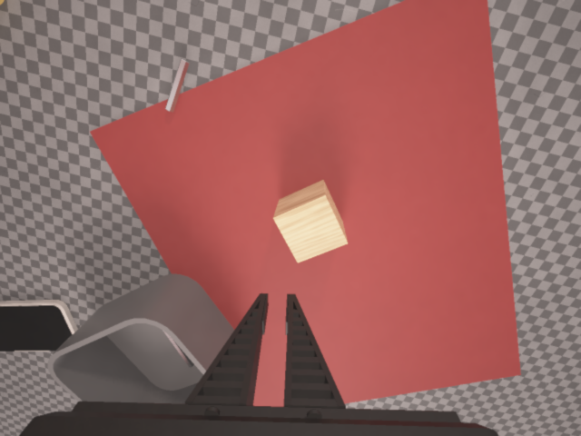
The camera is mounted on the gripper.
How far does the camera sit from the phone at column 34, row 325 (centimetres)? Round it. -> about 32 centimeters
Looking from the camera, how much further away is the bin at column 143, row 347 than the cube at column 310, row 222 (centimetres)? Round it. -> about 12 centimeters
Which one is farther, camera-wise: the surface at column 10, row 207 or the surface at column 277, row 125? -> the surface at column 10, row 207
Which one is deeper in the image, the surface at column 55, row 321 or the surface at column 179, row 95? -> the surface at column 55, row 321
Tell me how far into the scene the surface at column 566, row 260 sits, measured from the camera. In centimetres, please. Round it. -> about 26 centimeters
